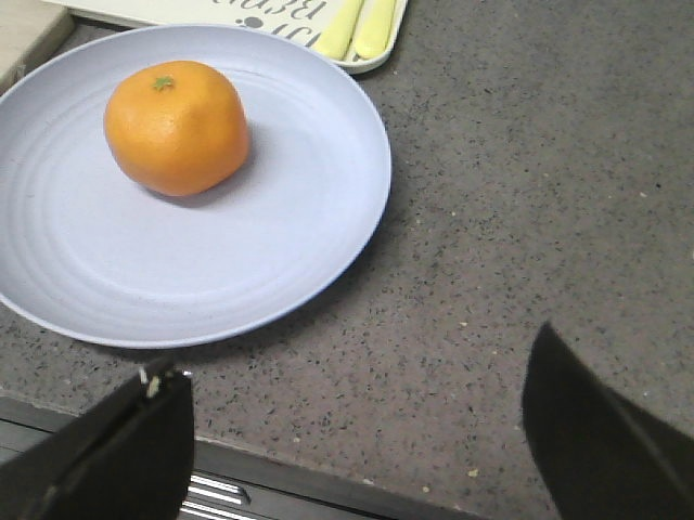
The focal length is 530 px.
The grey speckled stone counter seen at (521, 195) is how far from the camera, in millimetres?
I'd estimate 325 mm.
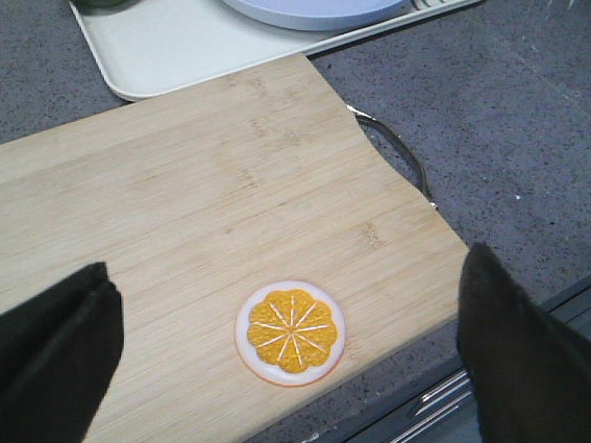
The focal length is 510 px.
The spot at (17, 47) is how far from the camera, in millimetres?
I'd estimate 428 mm.
